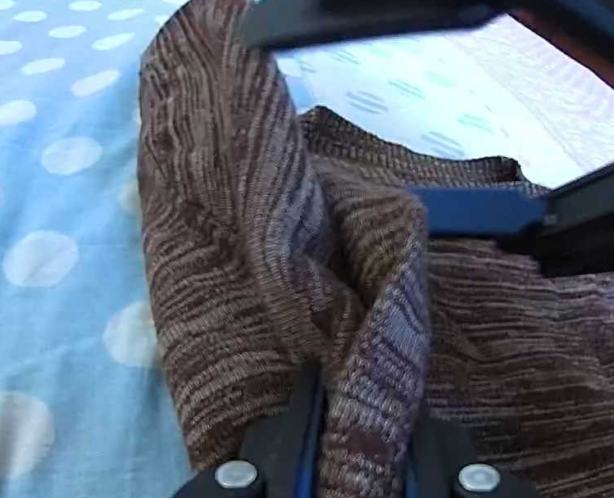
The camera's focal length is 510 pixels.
Could you estimate how far the surface at (x=266, y=209) is from the camera? (in metres) Just the number.
0.132
How far off is the surface at (x=42, y=292) from whoever took this picture? (in metres) Just the number.
0.157
Work out how far the surface at (x=373, y=470) is from the camera's viewpoint. (in metres) Just the number.
0.082
Camera-to-surface at (x=468, y=59) range? (in metres) Just the number.
0.490
camera to the surface at (x=492, y=286) distance pls
(in metres) Just the number.
0.195
Tell me the distance from the camera to the surface at (x=351, y=394). (in metres) Just the number.
0.093
What is the distance between the camera and the surface at (x=412, y=359)? (in metres) Just the number.
0.102
What is the direct line distance between the surface at (x=266, y=209) and the surface at (x=492, y=286)? (in metres) Just the number.
0.110
